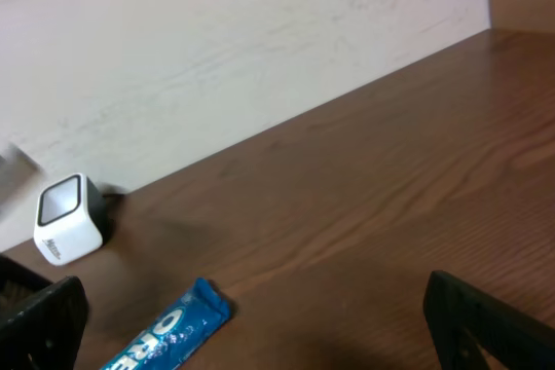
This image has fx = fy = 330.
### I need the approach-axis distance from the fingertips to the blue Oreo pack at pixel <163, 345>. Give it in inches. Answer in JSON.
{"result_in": 4.8}

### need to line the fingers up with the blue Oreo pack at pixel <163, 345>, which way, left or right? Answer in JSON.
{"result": "left"}

